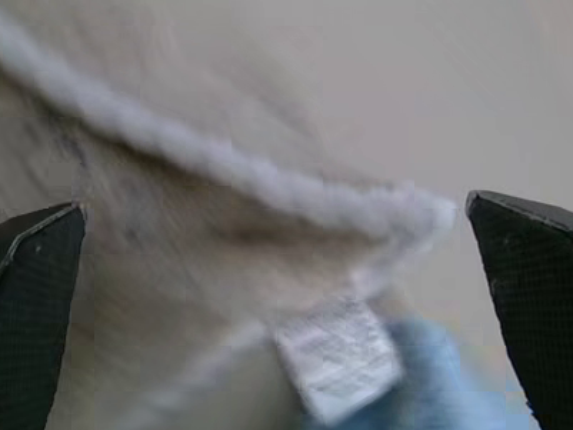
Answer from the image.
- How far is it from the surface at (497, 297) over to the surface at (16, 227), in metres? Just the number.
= 0.079
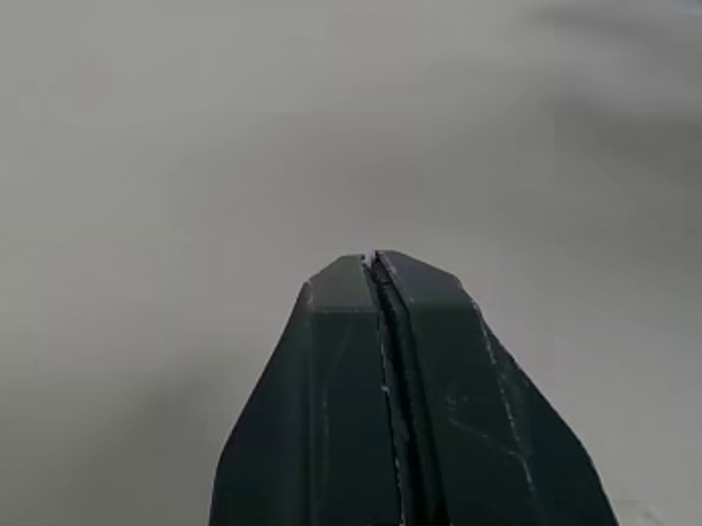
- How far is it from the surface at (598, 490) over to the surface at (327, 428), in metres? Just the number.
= 0.022
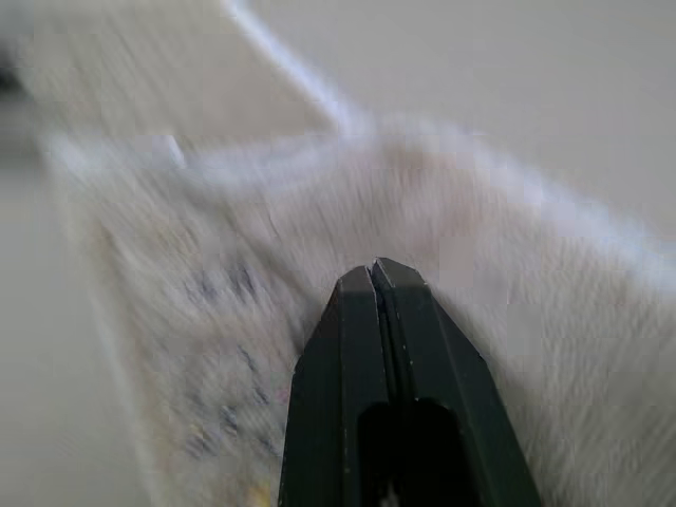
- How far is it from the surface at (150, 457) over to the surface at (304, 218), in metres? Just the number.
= 0.067
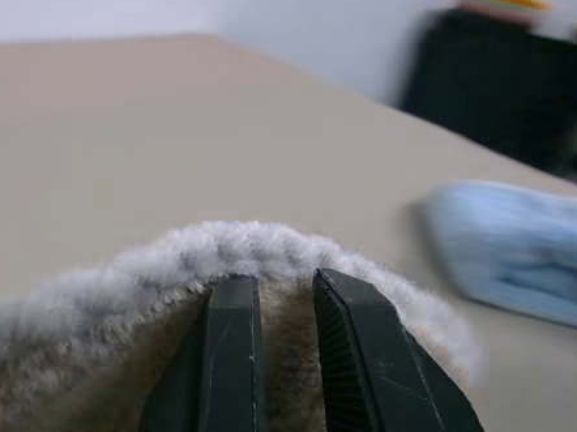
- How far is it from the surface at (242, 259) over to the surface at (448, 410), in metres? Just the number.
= 0.043
